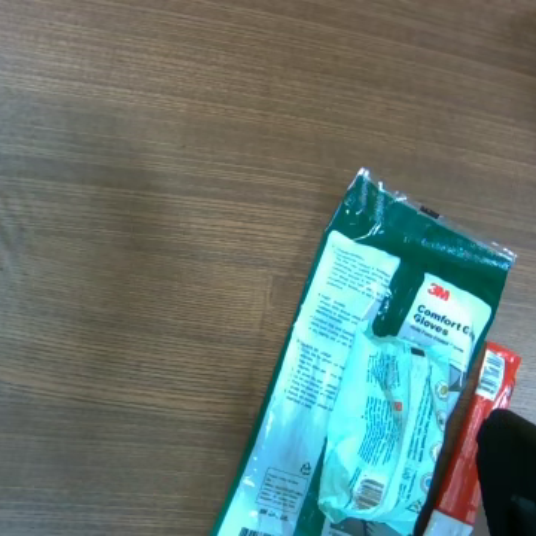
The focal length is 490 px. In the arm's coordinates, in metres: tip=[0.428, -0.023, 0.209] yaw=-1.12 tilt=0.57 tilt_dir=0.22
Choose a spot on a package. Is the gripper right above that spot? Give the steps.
Package: pixel (405, 270)
Where the gripper would land: (174, 355)
Offset right in the image ≈ 0.154 m
Offset up in the image ≈ 0.057 m
Image right, in the arm's axes = (cos(yaw), sin(yaw)) = (cos(-1.12), sin(-1.12)) = (0.436, -0.900)
Image up, in the arm's axes = (-sin(yaw), cos(yaw)) = (0.900, 0.436)
Move = offset right * image right + offset up * image up = 0.154 * (0.436, -0.900) + 0.057 * (0.900, 0.436) = (0.118, -0.114) m
Target = tip + move = (0.428, -0.023) + (0.118, -0.114) = (0.546, -0.137) m
Distance to move = sqrt(0.118^2 + (-0.114)^2) = 0.164 m
Lined up (within 0.02 m)? 0.164 >= 0.02, so no
